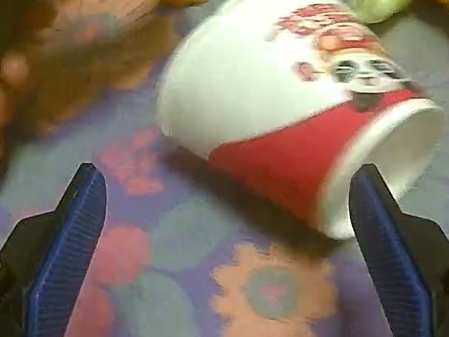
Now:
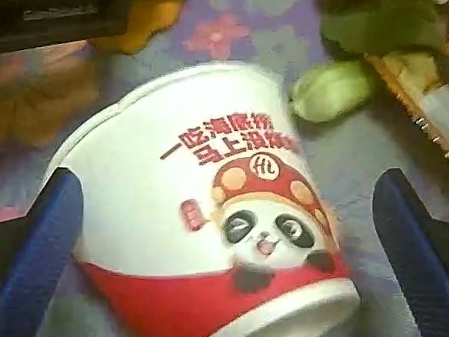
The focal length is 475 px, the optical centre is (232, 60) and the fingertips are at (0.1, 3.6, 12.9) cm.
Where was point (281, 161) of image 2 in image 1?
[360, 30]
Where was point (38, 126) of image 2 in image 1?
[127, 72]
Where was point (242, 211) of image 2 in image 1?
[344, 61]
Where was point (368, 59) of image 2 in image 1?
out of view
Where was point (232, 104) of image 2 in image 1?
out of view
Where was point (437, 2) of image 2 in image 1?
out of view
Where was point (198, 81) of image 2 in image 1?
out of view
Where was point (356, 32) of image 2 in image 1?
out of view
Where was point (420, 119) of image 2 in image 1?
out of view
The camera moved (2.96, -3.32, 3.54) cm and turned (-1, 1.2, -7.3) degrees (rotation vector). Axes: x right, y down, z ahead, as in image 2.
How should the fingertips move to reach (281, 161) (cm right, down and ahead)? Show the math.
In image 1: (360, 30)
Lens distortion: small
Without the rotation = (360, 30) rotated by (1, -1.2, 7.3) degrees = (353, 38)
Parallax in y = 38 - 161 = -123 px
Pixels from centre = 38 - 60 = -22 px
Depth = (focal length · move down - pixels from centre · move ahead) / parallax = (475 · (-3.32) - (-22) · 3.54) / (-123) = (-1577 - (-77.88)) / (-123) = -1499.12 / (-123) = 12.2 cm
Right of the camera = (x - centre x) · depth / focal length = (281 - 232) · 12.2 / 475 = 1.3 cm
Down from the camera = (y - centre y) · depth / focal length = (161 - 60) · 12.2 / 475 = 2.6 cm
From the fingertips = (right, down, depth) - fingertips = (1.3, 2.6, 12.2) - (0.1, 3.6, 12.9) = (1.2, -1.0, -0.7) cm
Between the fingers? maybe
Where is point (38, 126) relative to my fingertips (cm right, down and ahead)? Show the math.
In image 1: (127, 72)
Lens distortion: too large to triangulate
Estimated depth ≈ 19.4 cm
Right of the camera ≈ -8.5 cm
Down from the camera ≈ 2.9 cm
From the fingertips = (right, down, depth) - fingertips = (-8.5, 2.9, 19.4) - (0.1, 3.6, 12.9) = (-8.6, -0.7, 6.5) cm
Between the fingers? no
